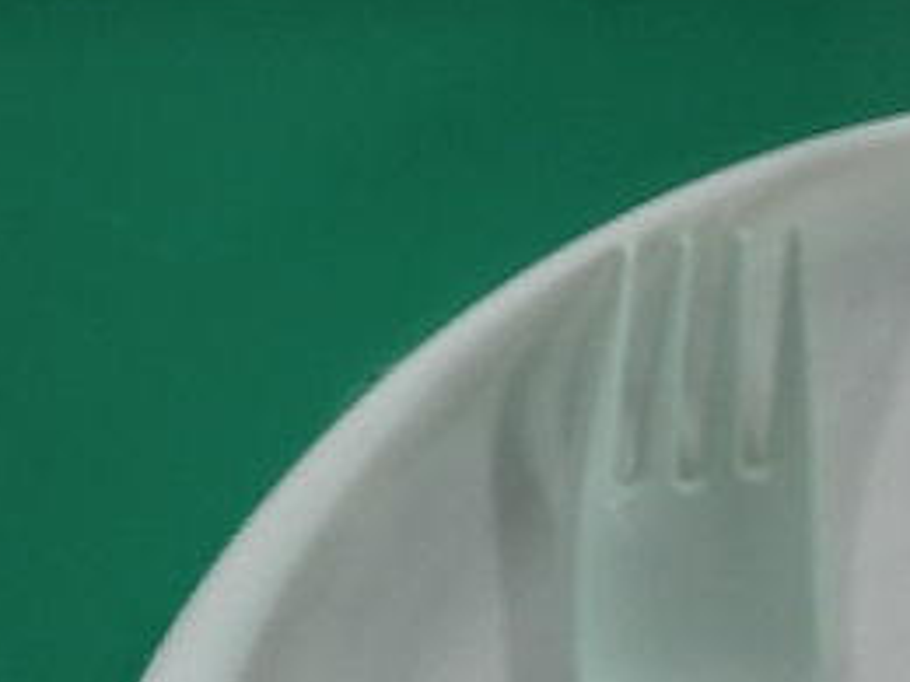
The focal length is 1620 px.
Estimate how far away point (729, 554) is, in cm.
14.6
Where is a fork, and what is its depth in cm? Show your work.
Location: (705, 638)
Edge pixels: (575, 670), (823, 664)
Size in pixels = sqrt((823 - 575)^2 + (670 - 664)^2) = 248 px
Physical size: about 2.3 cm
Distance = focal length * physical size / size in pixels = 1620 * 2.3 / 248 = 15.0 cm
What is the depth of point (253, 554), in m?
0.132
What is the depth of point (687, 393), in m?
0.142
